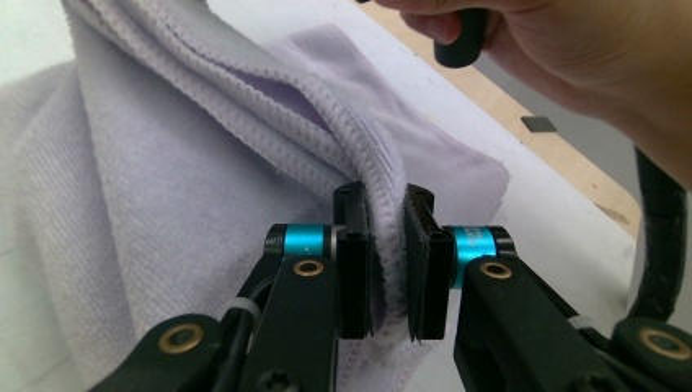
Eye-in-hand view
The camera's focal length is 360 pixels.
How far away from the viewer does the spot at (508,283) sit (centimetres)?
It's roughly 6.7 centimetres from the lens.
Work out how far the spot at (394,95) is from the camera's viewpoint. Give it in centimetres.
Maybe 26.5 centimetres.
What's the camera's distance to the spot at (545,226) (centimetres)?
Depth: 26.1 centimetres.
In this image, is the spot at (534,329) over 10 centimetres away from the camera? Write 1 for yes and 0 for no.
0
